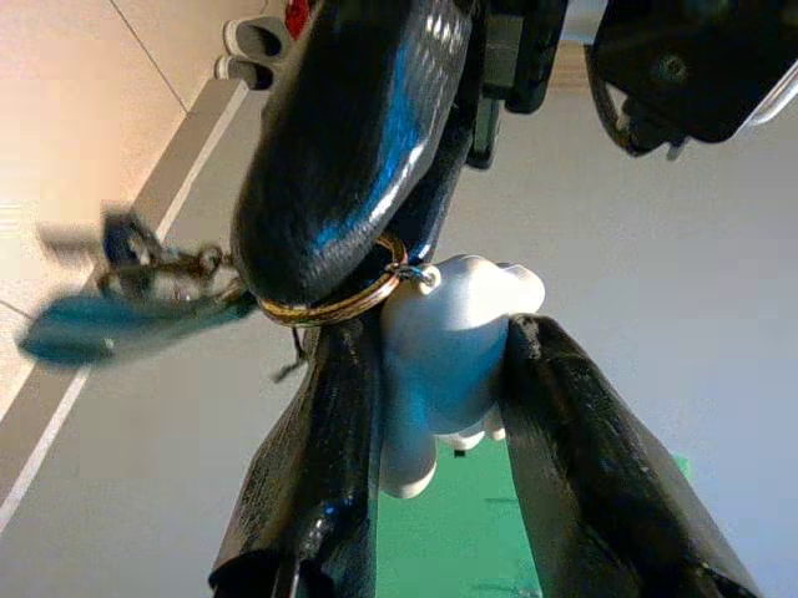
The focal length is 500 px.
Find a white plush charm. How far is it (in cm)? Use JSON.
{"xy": [444, 327], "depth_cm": 8.4}
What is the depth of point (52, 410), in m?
0.815
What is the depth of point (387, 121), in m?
0.069
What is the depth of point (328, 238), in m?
0.069
